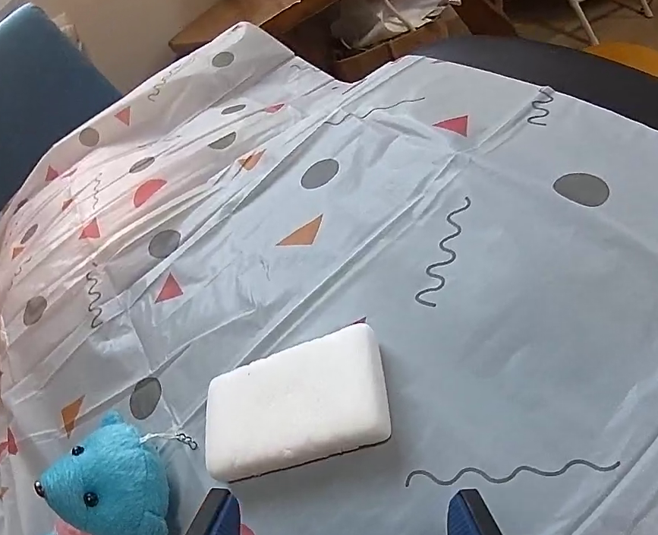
Comparing how far point (570,158) and the sponge @ (299,403) are from the camera, the farther is point (570,158).
Comparing the bear @ (106,499) with point (142,428), the nearer to the camera is the bear @ (106,499).
Between point (512,102) and point (606,250), the one closer to the camera is point (606,250).
Looking through the camera, point (98,396) is about 0.31m away.
